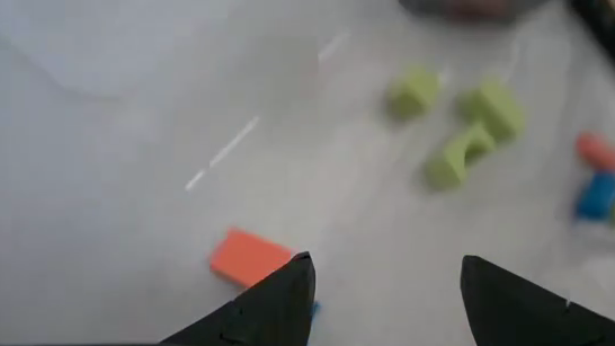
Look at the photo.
**How far is the orange block at (247, 257) laterally from where the fingertips are? Give it in cm. Just the number. Positive means right.**
-7.5

**how far sideways is the blue block at (595, 206) from the tool tip
Give it in cm. Just the number. Use signs: + is right.**
24.7

**The orange block at (247, 257) is how far from the camera? Give it in cm. Just the number.**
21.3

**Robot self-check: advance 60cm in gripper direction; still short of the blue block at (595, 206)? Return a boolean.**
false

